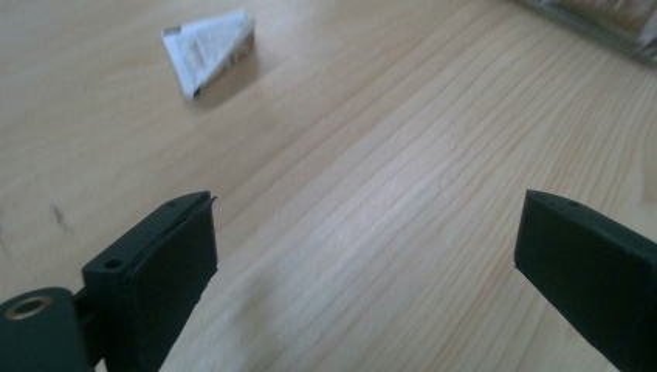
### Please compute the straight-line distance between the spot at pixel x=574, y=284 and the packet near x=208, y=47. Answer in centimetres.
18.0

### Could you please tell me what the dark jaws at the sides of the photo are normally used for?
Gripping and picking up objects

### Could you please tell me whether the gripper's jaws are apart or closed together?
Apart

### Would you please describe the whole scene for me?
The view looks down at a light wooden surface with visible grain, with two dark gripper jaws at the lower left and right. A small white, roughly triangular item with some printing sits near the top left. Part of another object with a pale or see-through edge is cut off at the top right corner.

